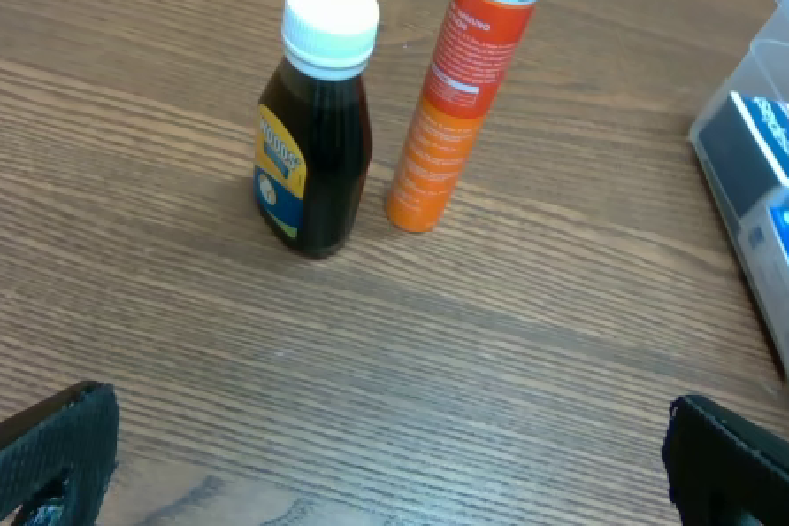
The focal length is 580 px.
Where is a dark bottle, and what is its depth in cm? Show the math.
Location: (314, 140)
Edges: (258, 112), (368, 119)
Span in the image = √((368 - 258)² + (119 - 112)²) = 110 px
Real span ≈ 4.0 cm
Distance from the camera = focal length × real span / span in the image = 580 × 4.0 / 110 = 21.1 cm
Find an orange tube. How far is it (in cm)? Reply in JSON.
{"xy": [462, 87], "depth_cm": 20.5}
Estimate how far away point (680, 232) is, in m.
0.310
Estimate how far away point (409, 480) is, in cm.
20.2
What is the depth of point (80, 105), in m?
0.279
